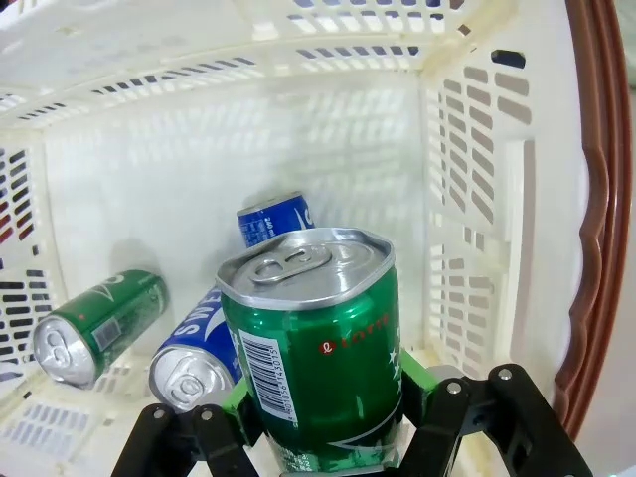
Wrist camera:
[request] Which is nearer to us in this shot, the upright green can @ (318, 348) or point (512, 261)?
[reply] The upright green can @ (318, 348), I think.
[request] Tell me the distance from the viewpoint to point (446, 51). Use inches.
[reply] Its depth is about 7.5 inches.
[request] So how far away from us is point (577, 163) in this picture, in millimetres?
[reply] It's about 90 millimetres away.
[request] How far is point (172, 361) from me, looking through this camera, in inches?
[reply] Approximately 6.9 inches.
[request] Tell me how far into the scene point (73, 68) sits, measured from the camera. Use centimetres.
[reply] It's 14.7 centimetres away.
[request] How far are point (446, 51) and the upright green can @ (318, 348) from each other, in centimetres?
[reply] Around 19.3 centimetres.
